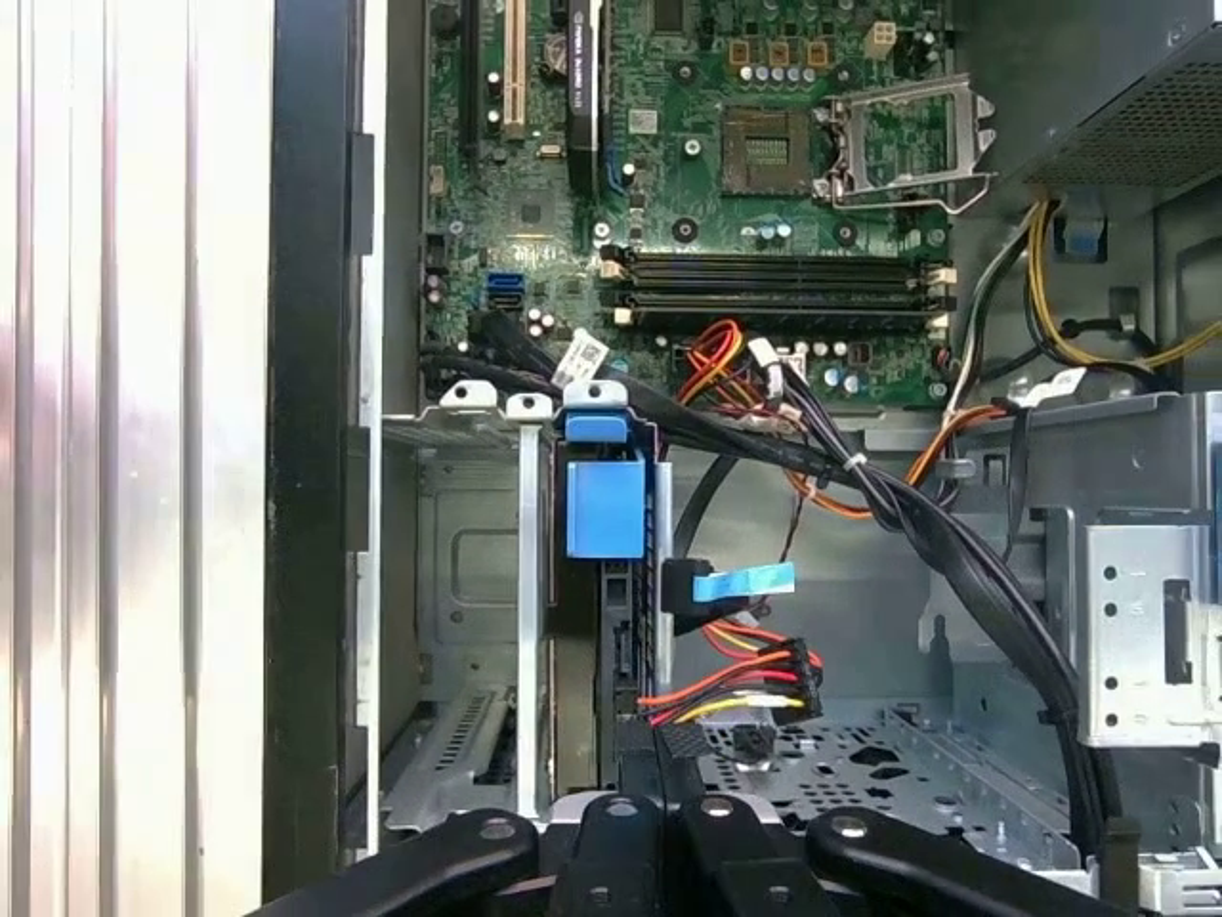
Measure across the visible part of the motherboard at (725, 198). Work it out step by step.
Physical size ≈ 24.1 cm
Edge pixels: (426, 189), (955, 206)
Size in the image = √((955 − 426)² + (206 − 189)²) = 529 px
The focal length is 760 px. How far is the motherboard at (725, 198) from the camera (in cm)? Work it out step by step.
Depth = focal length × physical size ÷ size in the image = 760 × 24.1 ÷ 529 = 34.6 cm
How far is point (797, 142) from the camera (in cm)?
35.2
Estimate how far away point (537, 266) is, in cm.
34.7
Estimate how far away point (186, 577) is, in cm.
35.9
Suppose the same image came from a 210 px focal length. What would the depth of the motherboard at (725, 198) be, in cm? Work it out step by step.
Depth = focal length × physical size ÷ size in the image = 210 × 24.1 ÷ 529 = 9.6 cm
